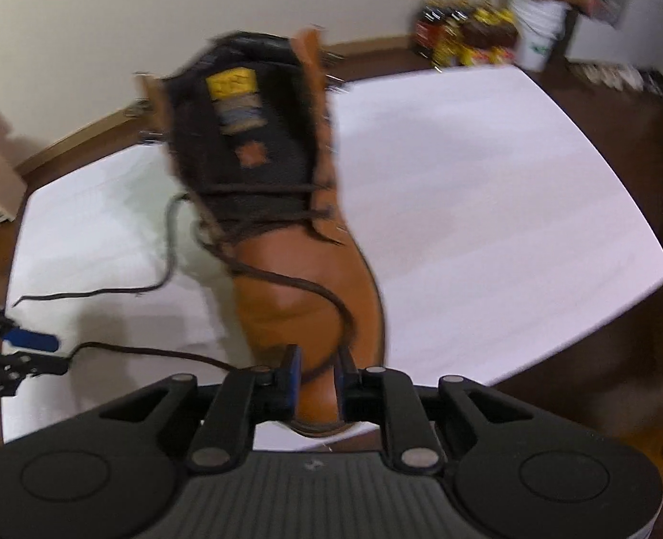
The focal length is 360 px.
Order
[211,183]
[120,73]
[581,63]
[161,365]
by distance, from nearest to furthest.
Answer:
[211,183] → [161,365] → [120,73] → [581,63]

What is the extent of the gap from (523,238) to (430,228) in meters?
0.094

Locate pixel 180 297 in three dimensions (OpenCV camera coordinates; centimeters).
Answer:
(-13.1, 2.4, 28.8)

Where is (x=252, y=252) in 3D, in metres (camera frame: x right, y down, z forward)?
(-0.048, -0.011, 0.215)

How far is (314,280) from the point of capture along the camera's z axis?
8.52 inches

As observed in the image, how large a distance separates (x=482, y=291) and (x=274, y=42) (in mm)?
248

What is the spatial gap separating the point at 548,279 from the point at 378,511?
0.306 meters

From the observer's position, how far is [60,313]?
0.282 m

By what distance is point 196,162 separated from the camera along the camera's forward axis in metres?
0.199

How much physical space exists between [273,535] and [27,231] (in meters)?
0.493

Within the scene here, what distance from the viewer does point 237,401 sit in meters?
0.073

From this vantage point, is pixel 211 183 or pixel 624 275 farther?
pixel 624 275

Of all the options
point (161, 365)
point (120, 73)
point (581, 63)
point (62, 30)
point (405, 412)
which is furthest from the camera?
point (581, 63)

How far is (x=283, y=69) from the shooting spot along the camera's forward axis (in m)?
0.201

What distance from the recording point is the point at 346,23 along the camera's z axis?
52.99 inches

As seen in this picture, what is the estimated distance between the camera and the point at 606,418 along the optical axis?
768 millimetres

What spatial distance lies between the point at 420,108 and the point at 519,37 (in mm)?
1524

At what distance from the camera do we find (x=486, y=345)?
25.8cm

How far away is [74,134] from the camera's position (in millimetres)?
1312

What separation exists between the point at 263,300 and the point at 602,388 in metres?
1.102

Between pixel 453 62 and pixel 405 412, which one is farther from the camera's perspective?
pixel 453 62

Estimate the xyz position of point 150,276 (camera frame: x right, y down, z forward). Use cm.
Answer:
(-16.7, 0.6, 29.8)
